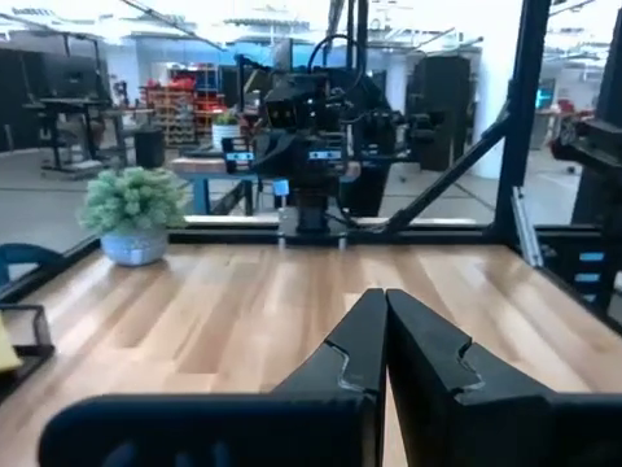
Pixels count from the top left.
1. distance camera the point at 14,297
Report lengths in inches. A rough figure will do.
22in or so.
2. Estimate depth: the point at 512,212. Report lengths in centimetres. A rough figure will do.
The point at 512,212 sits about 75cm away.
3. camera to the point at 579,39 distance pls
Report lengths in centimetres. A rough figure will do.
I'd estimate 391cm.
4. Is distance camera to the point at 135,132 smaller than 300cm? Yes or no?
no
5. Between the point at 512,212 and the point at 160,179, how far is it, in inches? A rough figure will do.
Somewhere around 24in.
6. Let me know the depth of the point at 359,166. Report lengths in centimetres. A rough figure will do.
Close to 58cm.
